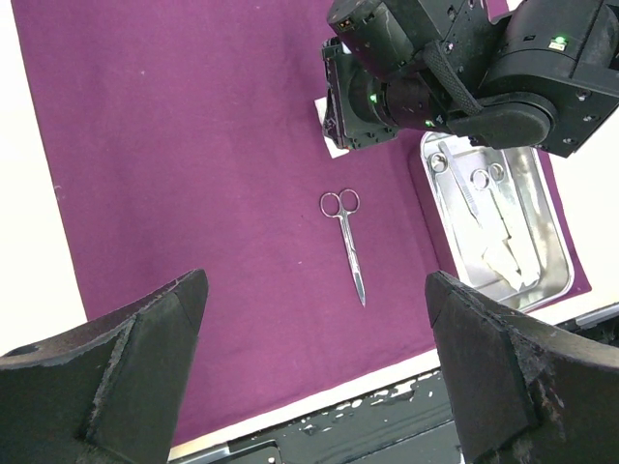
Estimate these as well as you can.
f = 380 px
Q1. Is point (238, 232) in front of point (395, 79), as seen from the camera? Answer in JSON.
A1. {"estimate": false}

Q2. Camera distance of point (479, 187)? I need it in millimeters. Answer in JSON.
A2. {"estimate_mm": 494}

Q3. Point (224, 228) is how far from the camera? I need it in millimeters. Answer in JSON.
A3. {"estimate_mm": 413}

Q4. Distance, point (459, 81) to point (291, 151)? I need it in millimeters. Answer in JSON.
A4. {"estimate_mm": 244}

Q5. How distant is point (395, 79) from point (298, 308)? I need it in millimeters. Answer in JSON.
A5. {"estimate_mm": 266}

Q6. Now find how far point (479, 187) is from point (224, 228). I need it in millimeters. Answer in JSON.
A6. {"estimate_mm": 330}

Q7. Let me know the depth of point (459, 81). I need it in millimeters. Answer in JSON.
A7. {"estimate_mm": 221}

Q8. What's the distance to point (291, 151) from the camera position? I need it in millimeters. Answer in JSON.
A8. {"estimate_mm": 438}

